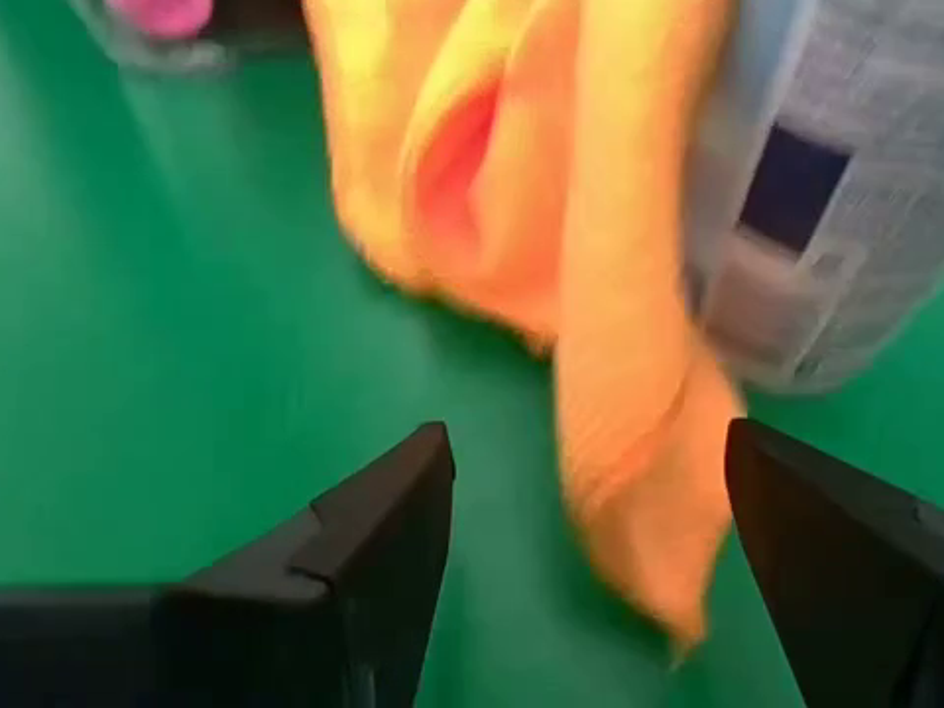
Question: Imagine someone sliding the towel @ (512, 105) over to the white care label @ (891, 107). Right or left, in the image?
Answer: right

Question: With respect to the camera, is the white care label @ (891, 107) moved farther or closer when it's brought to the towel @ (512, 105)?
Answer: farther

